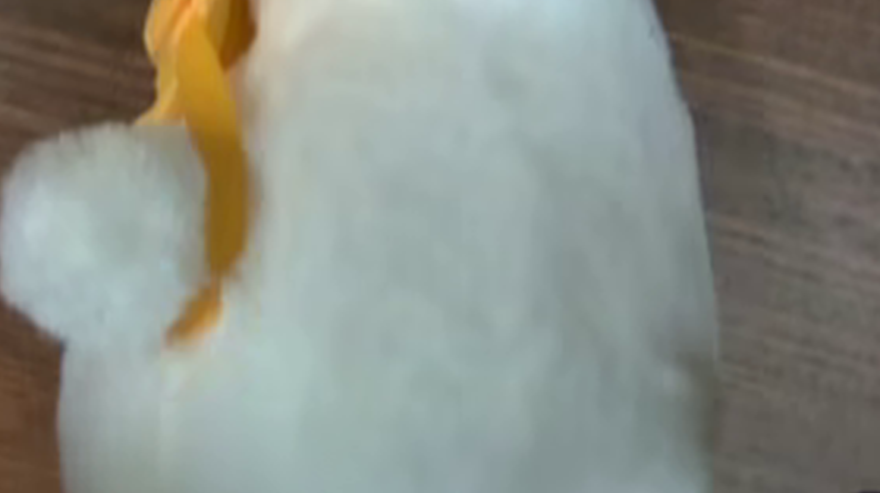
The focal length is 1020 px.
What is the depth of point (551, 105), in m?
0.103
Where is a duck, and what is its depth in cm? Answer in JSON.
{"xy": [356, 268], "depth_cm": 9.6}
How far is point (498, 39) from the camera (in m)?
0.104
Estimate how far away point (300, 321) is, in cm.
9.6
